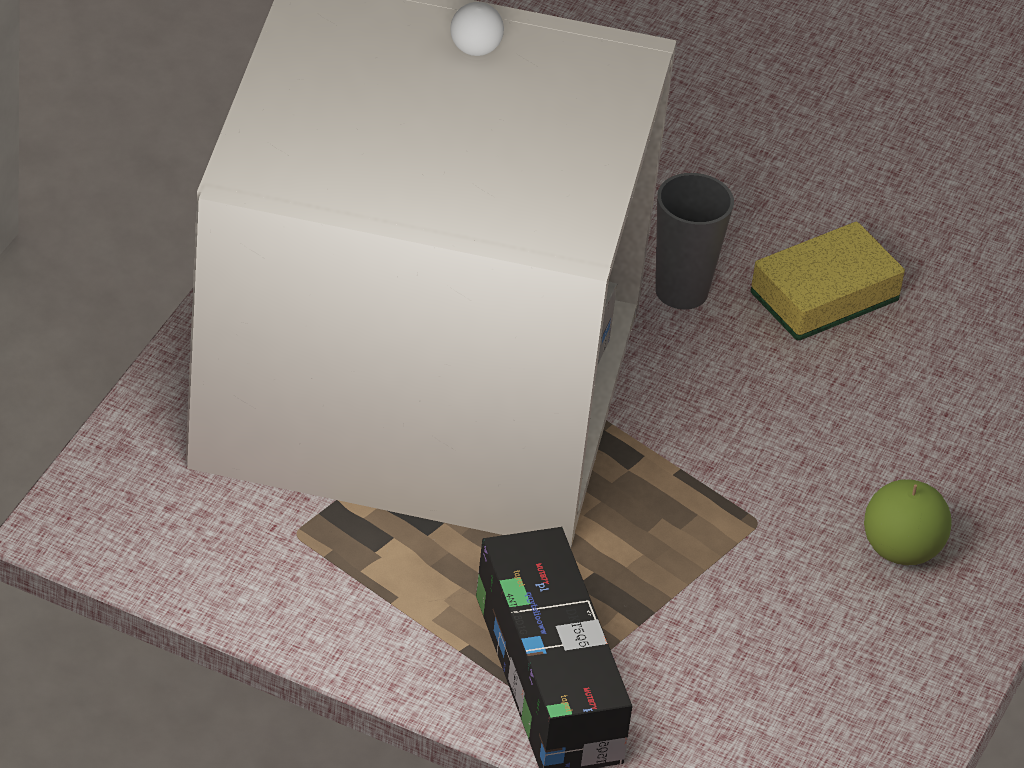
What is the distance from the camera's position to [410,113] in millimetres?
3399

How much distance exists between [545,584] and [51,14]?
2.134m

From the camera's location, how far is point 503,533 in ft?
11.441

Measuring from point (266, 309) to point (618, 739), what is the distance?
43.4 centimetres

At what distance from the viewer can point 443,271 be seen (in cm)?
330.5

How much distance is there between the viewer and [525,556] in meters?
3.379

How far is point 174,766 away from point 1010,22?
1.184 meters

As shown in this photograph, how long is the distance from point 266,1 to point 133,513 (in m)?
1.982

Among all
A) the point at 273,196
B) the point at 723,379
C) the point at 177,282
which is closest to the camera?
the point at 273,196

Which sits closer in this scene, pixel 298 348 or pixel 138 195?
pixel 298 348

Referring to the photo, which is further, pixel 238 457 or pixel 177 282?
pixel 177 282

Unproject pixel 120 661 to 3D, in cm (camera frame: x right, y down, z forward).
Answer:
(-41.4, 29.4, 456.6)

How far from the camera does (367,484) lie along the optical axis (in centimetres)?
348.1

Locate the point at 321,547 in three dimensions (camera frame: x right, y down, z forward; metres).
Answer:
(-0.153, 0.131, 3.462)

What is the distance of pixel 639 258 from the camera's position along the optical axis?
3.637 metres

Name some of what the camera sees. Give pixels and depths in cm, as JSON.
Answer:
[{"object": "sponge", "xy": [827, 280], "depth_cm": 368.5}, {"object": "cup", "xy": [689, 237], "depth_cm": 362.9}]

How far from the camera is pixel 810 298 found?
3667 mm

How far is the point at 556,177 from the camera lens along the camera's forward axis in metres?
3.359
